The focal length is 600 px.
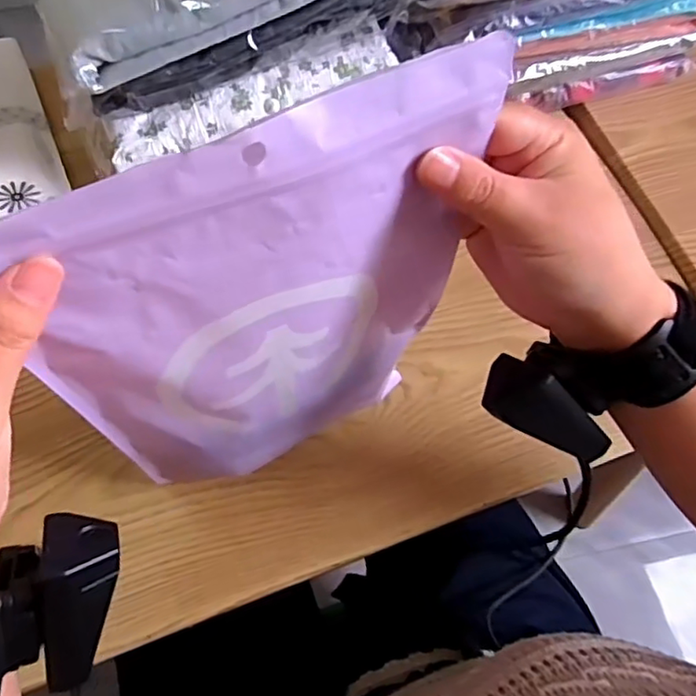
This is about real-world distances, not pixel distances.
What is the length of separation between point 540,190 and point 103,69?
330 mm

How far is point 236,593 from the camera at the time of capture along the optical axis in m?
0.407

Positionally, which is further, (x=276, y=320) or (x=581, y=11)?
(x=581, y=11)

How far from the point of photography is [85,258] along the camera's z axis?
0.621 feet

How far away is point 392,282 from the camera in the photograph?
0.997 ft

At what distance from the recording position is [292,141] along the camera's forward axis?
7.37 inches

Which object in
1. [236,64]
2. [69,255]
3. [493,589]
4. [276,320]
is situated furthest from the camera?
[493,589]

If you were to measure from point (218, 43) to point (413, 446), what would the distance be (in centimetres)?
32.4

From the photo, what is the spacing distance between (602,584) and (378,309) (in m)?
1.050

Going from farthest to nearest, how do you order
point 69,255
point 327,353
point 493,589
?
1. point 493,589
2. point 327,353
3. point 69,255

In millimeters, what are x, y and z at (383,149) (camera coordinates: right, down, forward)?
(12, -69, 207)

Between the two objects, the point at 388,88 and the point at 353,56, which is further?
the point at 353,56

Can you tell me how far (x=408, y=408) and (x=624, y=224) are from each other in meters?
0.242

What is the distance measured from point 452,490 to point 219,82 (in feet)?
1.153

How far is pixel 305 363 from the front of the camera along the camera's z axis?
0.299 meters

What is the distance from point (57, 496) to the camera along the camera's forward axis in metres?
0.421

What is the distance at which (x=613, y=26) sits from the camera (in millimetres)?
511

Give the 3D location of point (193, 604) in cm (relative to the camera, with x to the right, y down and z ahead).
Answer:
(-10.2, 16.7, 39.6)

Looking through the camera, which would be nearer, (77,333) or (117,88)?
(77,333)

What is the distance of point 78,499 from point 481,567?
370 mm

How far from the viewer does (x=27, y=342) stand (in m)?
0.181

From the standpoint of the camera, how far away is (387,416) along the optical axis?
1.514ft

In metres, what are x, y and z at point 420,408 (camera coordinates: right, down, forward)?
(0.054, 0.045, 0.468)
